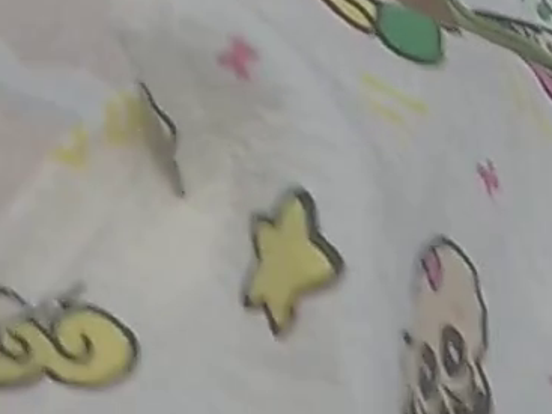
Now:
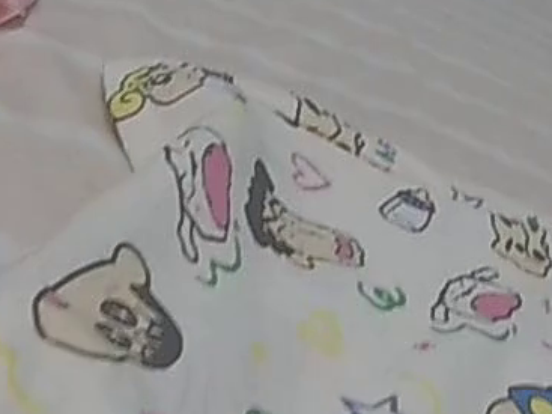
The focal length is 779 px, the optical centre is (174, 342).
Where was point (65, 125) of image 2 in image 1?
out of view
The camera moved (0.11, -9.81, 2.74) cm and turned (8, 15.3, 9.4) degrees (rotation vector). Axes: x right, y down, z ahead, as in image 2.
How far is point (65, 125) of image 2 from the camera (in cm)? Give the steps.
In image 1: out of view, so can't triangulate
Estimated depth ≈ 30.9 cm
